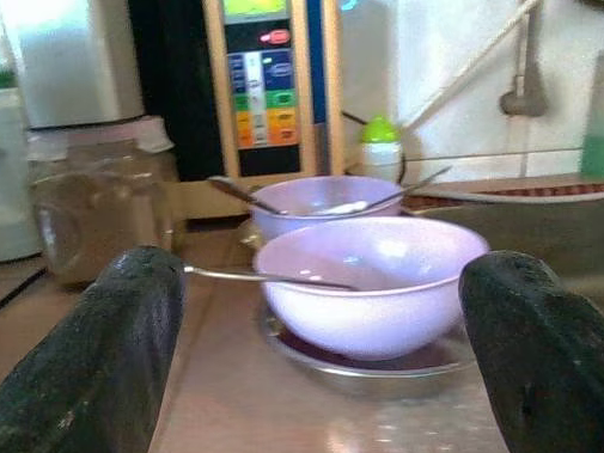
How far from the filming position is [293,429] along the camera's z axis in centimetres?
25.7

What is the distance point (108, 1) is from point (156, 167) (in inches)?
5.43

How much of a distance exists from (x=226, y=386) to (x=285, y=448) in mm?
65

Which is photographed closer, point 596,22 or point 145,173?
point 145,173

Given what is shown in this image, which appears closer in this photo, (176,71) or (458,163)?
(176,71)

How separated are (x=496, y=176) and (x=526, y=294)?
2.300 feet

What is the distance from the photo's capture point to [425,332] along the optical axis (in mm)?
279

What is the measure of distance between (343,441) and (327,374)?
3.7cm

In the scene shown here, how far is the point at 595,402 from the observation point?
6.1cm

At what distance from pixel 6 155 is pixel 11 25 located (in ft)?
0.552

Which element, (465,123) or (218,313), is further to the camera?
(465,123)

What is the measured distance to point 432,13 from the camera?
2.180 feet

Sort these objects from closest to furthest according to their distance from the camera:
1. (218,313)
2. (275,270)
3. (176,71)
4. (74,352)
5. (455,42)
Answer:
1. (74,352)
2. (275,270)
3. (218,313)
4. (176,71)
5. (455,42)

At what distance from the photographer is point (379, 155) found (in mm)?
604

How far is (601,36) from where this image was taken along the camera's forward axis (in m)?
0.682

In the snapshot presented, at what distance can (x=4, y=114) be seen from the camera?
48.2 cm

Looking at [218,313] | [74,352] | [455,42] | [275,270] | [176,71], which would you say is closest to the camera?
[74,352]

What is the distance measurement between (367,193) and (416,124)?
0.832 feet

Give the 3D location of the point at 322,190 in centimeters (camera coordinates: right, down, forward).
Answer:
(2.1, -3.8, 51.8)

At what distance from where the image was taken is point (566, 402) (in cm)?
6.6

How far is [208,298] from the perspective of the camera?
0.416 m

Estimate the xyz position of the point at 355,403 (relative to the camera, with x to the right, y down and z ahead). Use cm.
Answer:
(3.1, 10.2, 27.3)

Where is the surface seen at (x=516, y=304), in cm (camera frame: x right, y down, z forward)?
(3.6, 1.3, 8.2)
